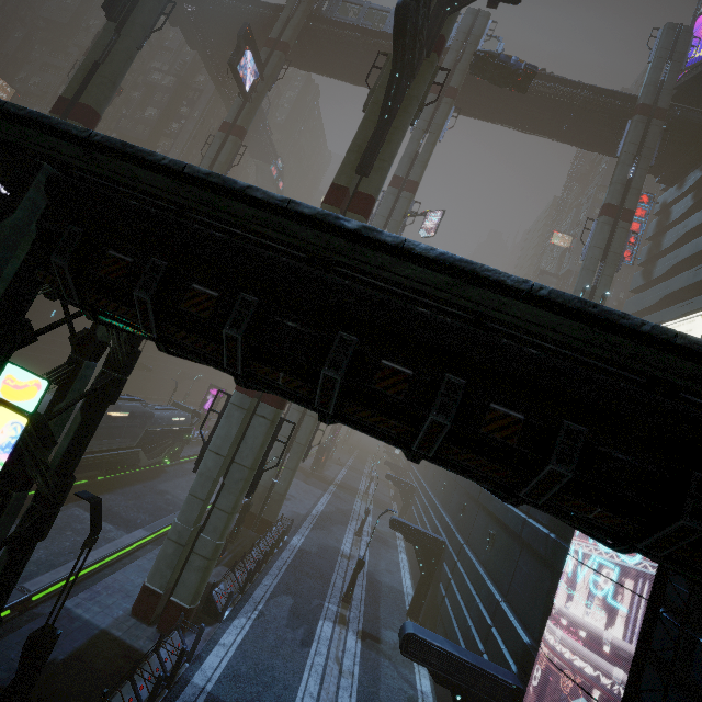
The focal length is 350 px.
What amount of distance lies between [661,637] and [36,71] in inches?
3669

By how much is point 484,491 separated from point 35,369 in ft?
136

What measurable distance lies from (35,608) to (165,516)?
1029 cm

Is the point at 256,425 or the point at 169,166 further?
the point at 256,425

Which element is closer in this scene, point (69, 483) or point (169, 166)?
point (169, 166)

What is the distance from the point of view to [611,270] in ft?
81.6

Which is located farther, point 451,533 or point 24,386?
point 451,533

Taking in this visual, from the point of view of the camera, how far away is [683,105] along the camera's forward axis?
27.7 meters

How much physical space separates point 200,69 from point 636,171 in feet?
204

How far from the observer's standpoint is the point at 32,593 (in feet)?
42.1

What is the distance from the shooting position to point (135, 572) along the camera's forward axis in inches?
611

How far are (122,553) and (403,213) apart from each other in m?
27.5

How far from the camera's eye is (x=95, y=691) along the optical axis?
10172 millimetres

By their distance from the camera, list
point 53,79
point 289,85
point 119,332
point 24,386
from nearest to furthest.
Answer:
point 24,386, point 119,332, point 53,79, point 289,85

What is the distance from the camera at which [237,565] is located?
17859mm

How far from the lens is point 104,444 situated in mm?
21172

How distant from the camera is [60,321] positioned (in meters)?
6.01

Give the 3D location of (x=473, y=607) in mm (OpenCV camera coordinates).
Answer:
(5243, 10980, 15047)

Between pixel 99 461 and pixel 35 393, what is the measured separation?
2074cm

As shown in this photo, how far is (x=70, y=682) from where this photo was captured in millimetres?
10117

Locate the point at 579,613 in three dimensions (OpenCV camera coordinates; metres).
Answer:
(6.15, 7.07, 9.45)

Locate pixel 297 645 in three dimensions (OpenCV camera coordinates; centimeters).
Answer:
(-231, 1280, 1526)

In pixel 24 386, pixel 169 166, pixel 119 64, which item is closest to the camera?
pixel 169 166
